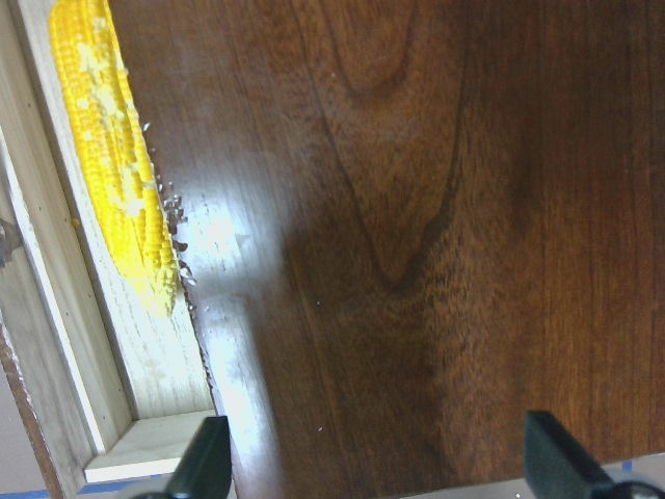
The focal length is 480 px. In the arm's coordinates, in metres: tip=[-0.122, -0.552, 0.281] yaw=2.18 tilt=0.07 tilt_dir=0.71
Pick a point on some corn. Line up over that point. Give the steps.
Corn: at (109, 142)
Where the gripper would land: (360, 341)
Error right in the image ≈ -0.127 m
Error up in the image ≈ 0.100 m
Image right, in the arm's axes = (cos(yaw), sin(yaw)) = (cos(2.18), sin(2.18)) = (-0.572, 0.820)
Image up, in the arm's axes = (-sin(yaw), cos(yaw)) = (-0.820, -0.572)
Move = error right × image right + error up × image up = -0.127 × (-0.572, 0.820) + 0.100 × (-0.820, -0.572) = (-0.009, -0.161) m
New position = tip + move = (-0.122, -0.552) + (-0.009, -0.161) = (-0.131, -0.713) m
Distance to move = √((-0.009)² + (-0.161)²) = 0.161 m
Already lined up (within 0.02 m)? 0.161 ≥ 0.02, so no
